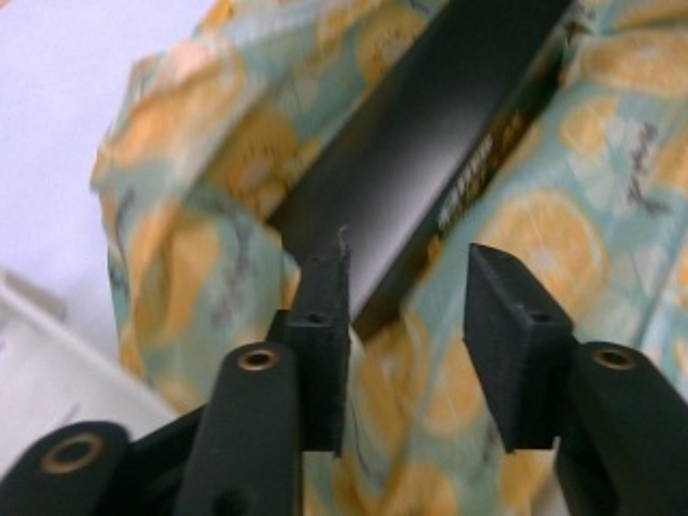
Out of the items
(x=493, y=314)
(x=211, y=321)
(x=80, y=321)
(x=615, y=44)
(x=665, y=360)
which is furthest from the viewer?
(x=80, y=321)

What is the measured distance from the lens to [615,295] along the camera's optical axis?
0.487 ft

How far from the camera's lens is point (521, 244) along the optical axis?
0.517ft

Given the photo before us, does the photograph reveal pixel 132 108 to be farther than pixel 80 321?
No

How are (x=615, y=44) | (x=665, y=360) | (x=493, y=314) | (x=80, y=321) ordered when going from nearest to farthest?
(x=493, y=314) → (x=665, y=360) → (x=615, y=44) → (x=80, y=321)

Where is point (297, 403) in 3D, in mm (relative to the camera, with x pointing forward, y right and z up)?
(62, -6, -19)

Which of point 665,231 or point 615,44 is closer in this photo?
point 665,231

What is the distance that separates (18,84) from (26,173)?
81mm

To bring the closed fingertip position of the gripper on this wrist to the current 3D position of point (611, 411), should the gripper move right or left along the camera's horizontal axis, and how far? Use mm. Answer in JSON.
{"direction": "right", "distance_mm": 19}

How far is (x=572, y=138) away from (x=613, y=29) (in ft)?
0.273

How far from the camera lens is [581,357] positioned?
2.65 inches

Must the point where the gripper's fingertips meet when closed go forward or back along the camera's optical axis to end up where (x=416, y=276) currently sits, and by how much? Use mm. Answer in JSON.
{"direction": "forward", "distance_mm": 54}

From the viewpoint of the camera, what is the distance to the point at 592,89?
0.182m

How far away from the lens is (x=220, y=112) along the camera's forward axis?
6.20 inches

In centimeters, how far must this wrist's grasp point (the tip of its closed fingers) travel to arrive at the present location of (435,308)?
4.8

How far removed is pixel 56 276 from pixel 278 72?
0.155 m

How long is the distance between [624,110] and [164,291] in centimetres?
17.8

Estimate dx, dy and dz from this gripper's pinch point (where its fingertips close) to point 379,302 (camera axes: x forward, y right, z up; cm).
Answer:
(4.2, -0.3, -0.8)

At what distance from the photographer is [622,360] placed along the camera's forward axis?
0.221 feet

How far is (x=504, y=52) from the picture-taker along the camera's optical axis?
0.182 metres

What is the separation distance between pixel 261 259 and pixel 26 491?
3.98 inches

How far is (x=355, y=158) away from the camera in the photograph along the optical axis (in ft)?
0.564

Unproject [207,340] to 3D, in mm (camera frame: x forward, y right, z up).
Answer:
(142, -41, -25)

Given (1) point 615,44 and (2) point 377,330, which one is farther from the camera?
(1) point 615,44

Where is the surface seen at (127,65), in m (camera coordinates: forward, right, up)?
(0.297, -0.137, 0.122)

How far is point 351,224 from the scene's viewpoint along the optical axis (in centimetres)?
16.0

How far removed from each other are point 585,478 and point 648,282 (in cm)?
11.0
